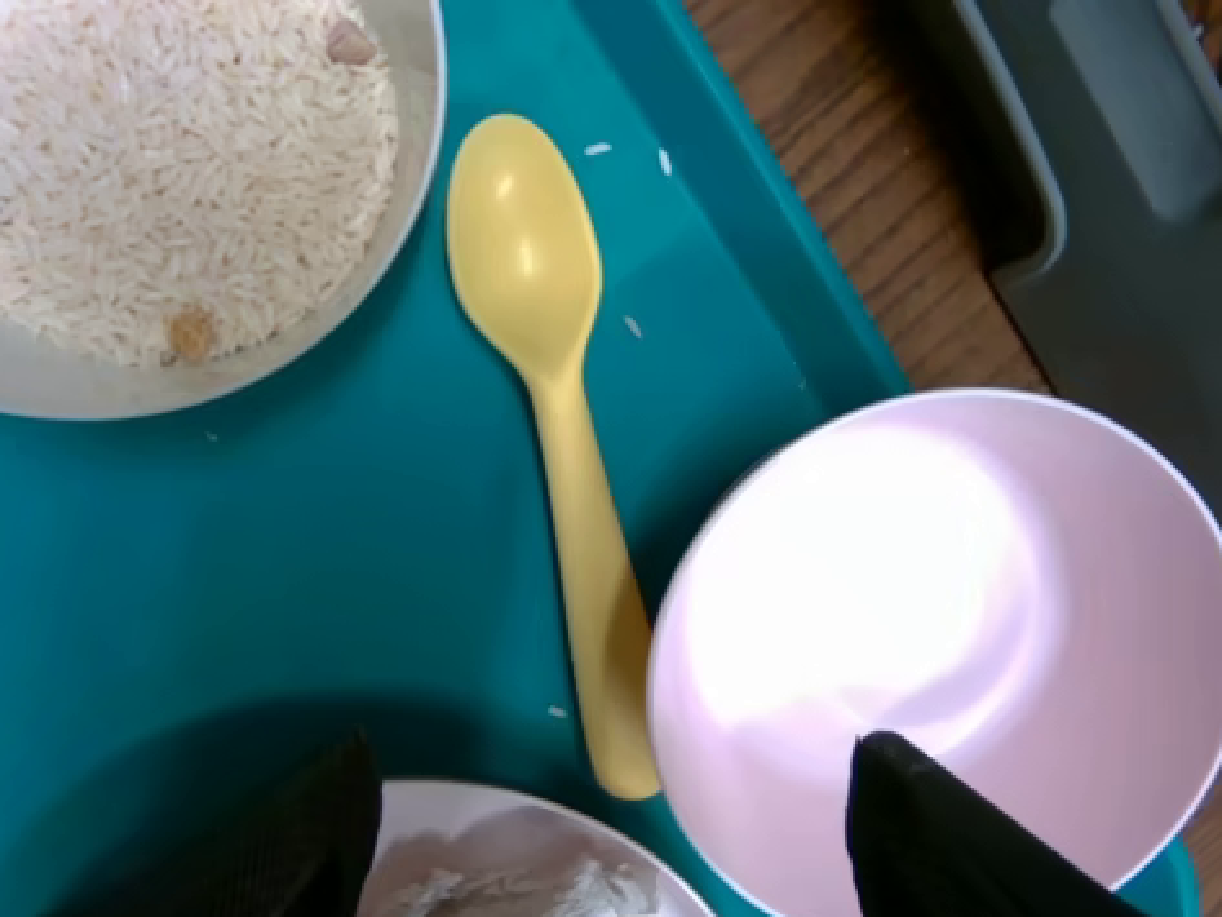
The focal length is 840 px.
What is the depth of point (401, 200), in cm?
16.0
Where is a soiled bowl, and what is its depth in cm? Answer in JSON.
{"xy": [957, 582], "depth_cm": 20.2}
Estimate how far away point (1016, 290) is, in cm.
21.3
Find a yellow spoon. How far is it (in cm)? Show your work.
Location: (525, 262)
Edge pixels: (490, 120), (657, 792)
Size in pixels = √((657 − 490)² + (792 − 120)²) = 692 px
Real size ≈ 16.0 cm
Depth = focal length × real size / size in pixels = 840 × 16.0 / 692 = 19.4 cm
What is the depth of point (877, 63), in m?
0.21
